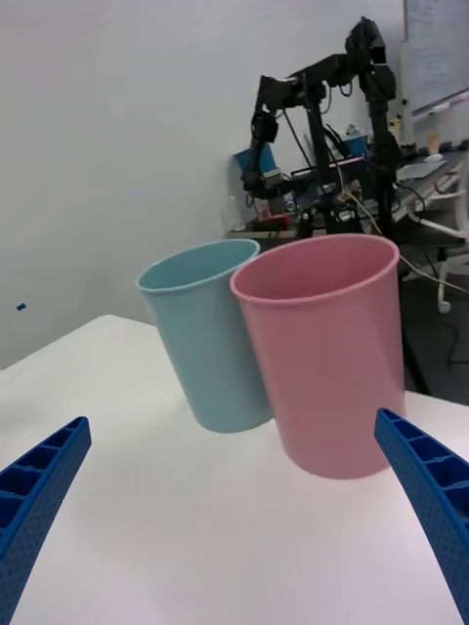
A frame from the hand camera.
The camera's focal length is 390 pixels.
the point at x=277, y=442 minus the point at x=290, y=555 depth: 13.0 centimeters
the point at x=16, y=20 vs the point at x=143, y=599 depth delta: 92.4 centimeters
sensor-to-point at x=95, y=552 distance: 40.8 centimeters
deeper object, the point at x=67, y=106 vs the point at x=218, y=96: the point at x=218, y=96
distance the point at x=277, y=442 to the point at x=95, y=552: 23.8 centimeters
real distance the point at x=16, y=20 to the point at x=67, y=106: 27.8 centimeters
